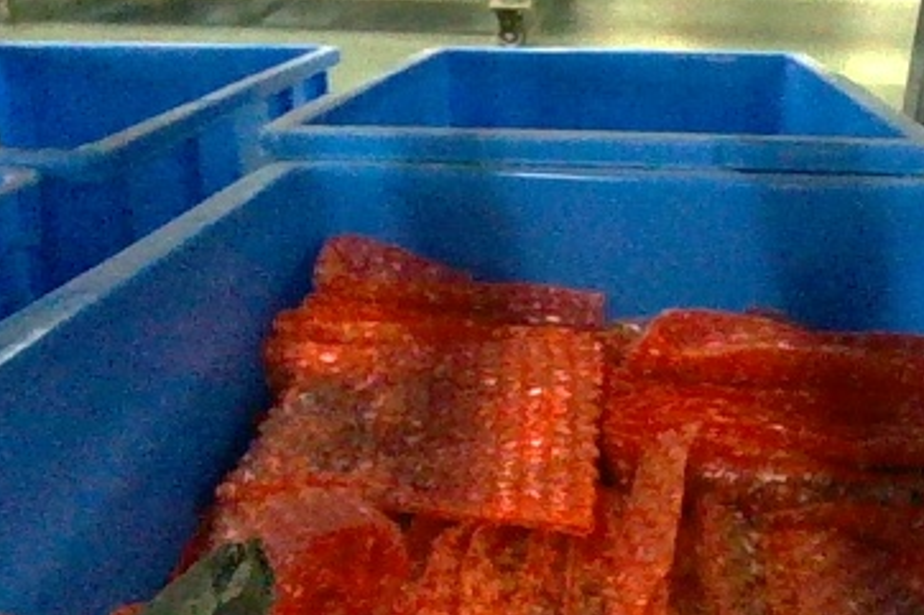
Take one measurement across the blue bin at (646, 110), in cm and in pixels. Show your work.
Actual span ~ 34.6 cm
Opposite edges: (315, 104), (897, 115)
Span in the image = sqrt((897 - 315)**2 + (115 - 104)**2) = 582 px
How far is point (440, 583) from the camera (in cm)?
31.9
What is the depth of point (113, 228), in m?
0.554
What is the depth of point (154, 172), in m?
0.598
